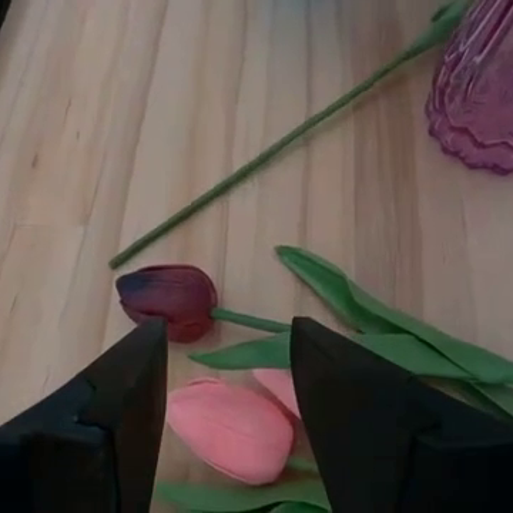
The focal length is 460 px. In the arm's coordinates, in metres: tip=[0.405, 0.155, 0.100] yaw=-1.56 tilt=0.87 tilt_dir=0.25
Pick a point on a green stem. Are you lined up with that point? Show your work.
Green stem: at (221, 314)
Going straight down, the gripper lands at: (277, 402)
Error right in the picture ≈ -0.022 m
Error up in the picture ≈ 0.041 m
Picture right, in the arm's axes = (cos(yaw), sin(yaw)) = (cos(-1.56), sin(-1.56)) = (0.011, -1.000)
Picture up, in the arm's axes = (-sin(yaw), cos(yaw)) = (1.000, 0.011)
Move = error right × picture right + error up × picture up = -0.022 × (0.011, -1.000) + 0.041 × (1.000, 0.011) = (0.041, 0.022) m
Goal = tip + move = (0.405, 0.155) + (0.041, 0.022) = (0.446, 0.177) m
Length of the move = √(0.041² + 0.022²) = 0.047 m
Lined up (within 0.02 m)? 0.047 ≥ 0.02, so no
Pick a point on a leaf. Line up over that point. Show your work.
Leaf: at (307, 486)
Going straight down, the gripper lands at: (277, 402)
Error right in the picture ≈ 0.008 m
Error up in the picture ≈ -0.028 m
Picture right, in the arm's axes = (cos(yaw), sin(yaw)) = (cos(-1.56), sin(-1.56)) = (0.011, -1.000)
Picture up, in the arm's axes = (-sin(yaw), cos(yaw)) = (1.000, 0.011)
Move = error right × picture right + error up × picture up = 0.008 × (0.011, -1.000) + (-0.028) × (1.000, 0.011) = (-0.028, -0.008) m
Goal = tip + move = (0.405, 0.155) + (-0.028, -0.008) = (0.377, 0.147) m
Length of the move = √((-0.028)² + (-0.008)²) = 0.029 m
Lined up already (within 0.02 m)? 0.029 ≥ 0.02, so no
